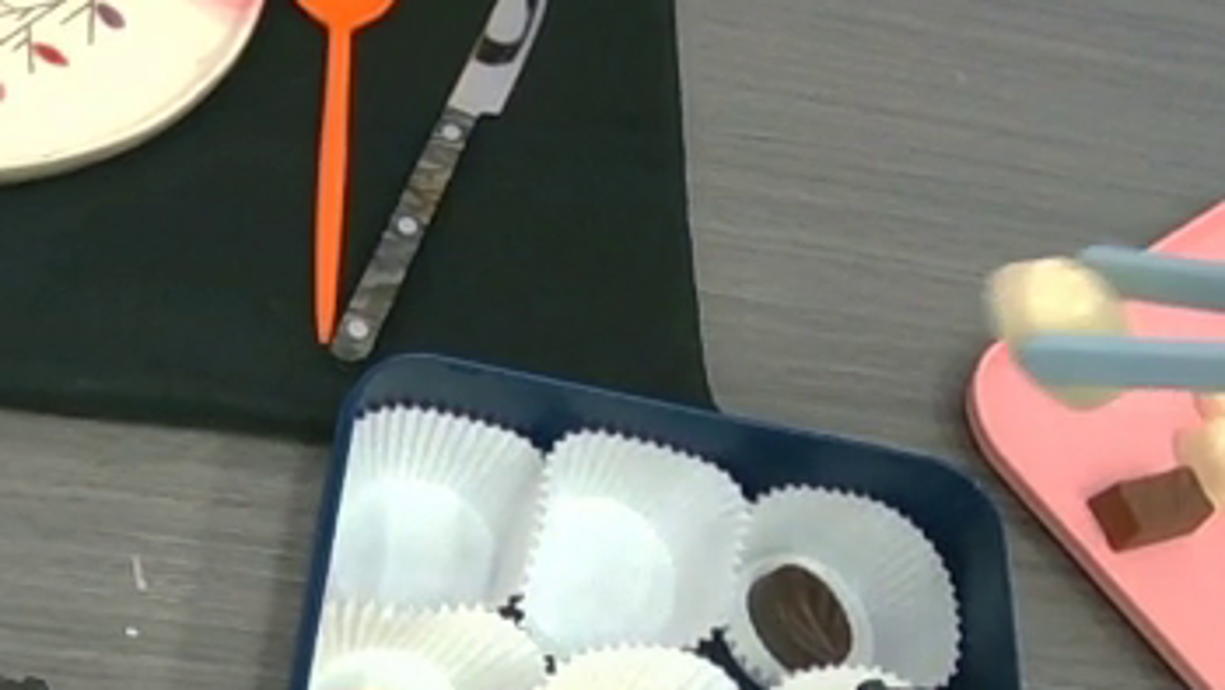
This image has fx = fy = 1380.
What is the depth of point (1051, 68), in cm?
55.3
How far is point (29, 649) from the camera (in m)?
0.36
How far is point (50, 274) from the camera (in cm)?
40.0
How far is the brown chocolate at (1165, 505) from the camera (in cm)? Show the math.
Real size ≈ 3.5 cm
Edge pixels: (1100, 522), (1205, 496)
Size in the image = √((1205 − 1100)² + (522 − 496)²) = 108 px
Depth = focal length × real size ÷ size in the image = 1380 × 3.5 ÷ 108 = 44.7 cm
